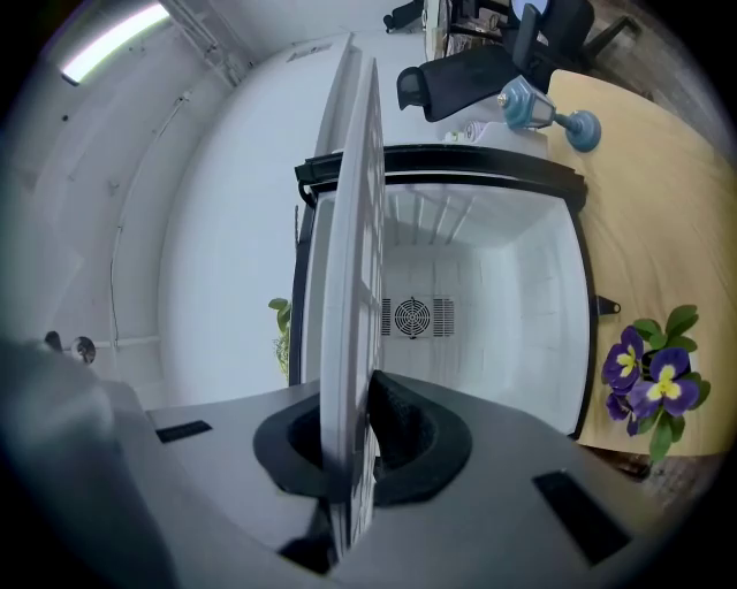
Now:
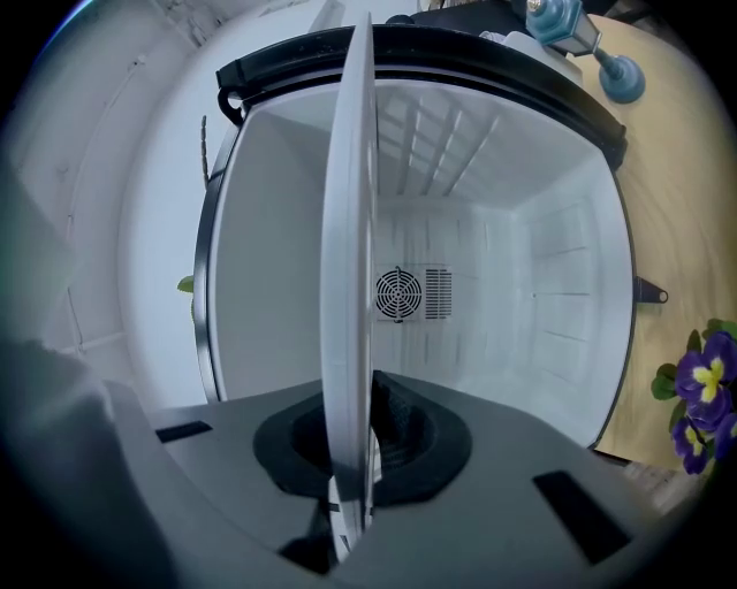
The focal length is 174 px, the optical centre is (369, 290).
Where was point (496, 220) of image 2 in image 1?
[490, 258]
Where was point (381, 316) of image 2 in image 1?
[400, 334]
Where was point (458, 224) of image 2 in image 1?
[458, 264]
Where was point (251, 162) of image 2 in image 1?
[325, 236]
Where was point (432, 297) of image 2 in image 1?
[438, 319]
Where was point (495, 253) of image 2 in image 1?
[489, 284]
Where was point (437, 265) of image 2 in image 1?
[441, 295]
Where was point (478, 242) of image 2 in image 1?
[474, 276]
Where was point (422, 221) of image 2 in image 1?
[430, 263]
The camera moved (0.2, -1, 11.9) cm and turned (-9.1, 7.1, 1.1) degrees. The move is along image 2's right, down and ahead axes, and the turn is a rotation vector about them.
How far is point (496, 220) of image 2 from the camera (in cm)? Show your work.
Match in image 1: (490, 258)
Lens distortion: too large to triangulate
Depth by eye ≈ 29.4 cm
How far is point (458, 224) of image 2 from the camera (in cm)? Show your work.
Match in image 1: (458, 264)
Lens distortion: too large to triangulate
Depth by eye ≈ 29.9 cm
